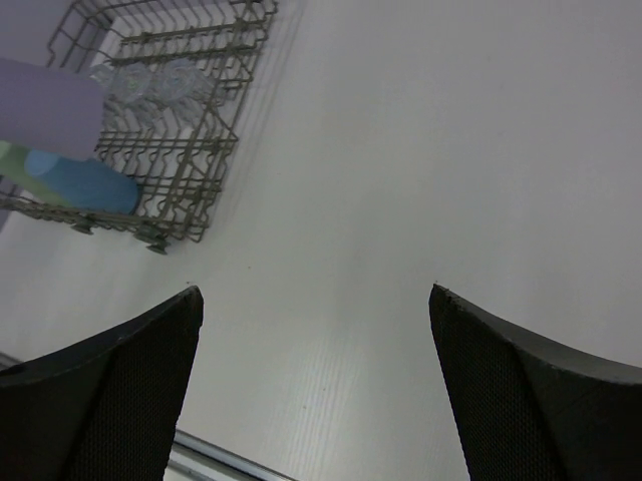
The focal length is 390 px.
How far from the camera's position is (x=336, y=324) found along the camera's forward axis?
1.434ft

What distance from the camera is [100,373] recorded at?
81mm

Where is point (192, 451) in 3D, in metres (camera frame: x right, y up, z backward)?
(-0.144, -0.238, -0.440)

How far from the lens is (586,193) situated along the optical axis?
0.397m

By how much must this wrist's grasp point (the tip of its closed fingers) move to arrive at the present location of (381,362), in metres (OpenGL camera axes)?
(0.067, -0.105, -0.257)

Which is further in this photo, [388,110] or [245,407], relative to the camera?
[388,110]

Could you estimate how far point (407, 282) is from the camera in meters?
0.427

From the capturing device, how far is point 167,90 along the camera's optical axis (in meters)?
0.547

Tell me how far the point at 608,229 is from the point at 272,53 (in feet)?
1.738

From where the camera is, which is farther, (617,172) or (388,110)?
(388,110)

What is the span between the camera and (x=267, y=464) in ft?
1.339

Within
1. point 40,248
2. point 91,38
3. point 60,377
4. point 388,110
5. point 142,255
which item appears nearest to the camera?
point 60,377

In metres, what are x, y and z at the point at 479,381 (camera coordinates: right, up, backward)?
(0.043, -0.037, -0.103)

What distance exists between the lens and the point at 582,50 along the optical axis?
1.492ft

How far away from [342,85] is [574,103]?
29.0cm

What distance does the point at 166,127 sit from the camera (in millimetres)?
650

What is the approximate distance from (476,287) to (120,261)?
1.619ft

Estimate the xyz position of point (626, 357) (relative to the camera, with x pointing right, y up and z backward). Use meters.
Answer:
(0.269, -0.101, -0.339)

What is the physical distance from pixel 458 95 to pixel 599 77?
0.149 m

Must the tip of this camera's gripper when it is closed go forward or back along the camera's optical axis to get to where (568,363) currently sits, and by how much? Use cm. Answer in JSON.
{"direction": "back", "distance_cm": 7.1}

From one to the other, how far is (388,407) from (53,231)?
2.013ft

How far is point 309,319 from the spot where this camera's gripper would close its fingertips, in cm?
30.9

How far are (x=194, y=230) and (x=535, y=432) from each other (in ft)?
1.737

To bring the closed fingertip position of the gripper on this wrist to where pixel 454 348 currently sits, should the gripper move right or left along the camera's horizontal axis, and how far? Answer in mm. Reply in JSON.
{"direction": "right", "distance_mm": 44}

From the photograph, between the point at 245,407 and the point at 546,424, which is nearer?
the point at 546,424

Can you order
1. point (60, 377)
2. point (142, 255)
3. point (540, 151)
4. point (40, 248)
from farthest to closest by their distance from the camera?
point (40, 248)
point (142, 255)
point (540, 151)
point (60, 377)

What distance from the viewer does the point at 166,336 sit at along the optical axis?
0.114 meters
